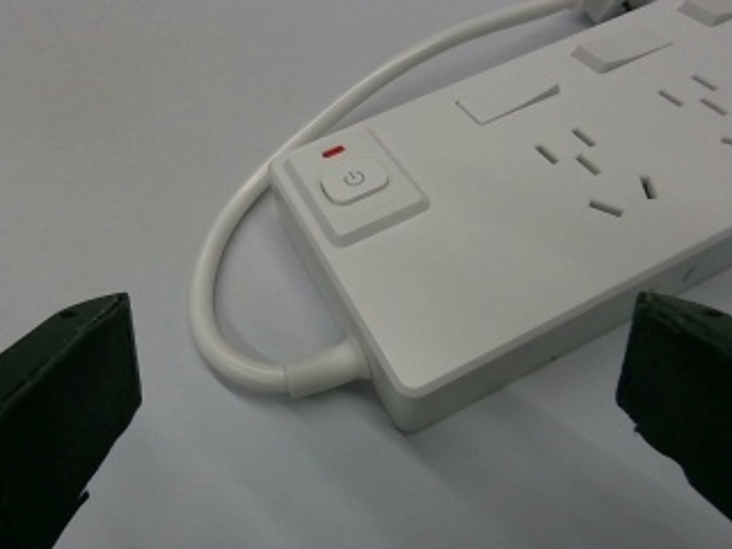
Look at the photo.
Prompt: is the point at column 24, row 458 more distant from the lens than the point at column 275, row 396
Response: Nope

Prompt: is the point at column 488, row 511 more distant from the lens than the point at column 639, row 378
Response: Yep

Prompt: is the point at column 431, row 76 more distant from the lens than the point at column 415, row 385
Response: Yep

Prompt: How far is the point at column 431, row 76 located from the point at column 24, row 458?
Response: 19.6 cm

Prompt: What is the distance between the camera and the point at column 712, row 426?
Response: 7.2 cm

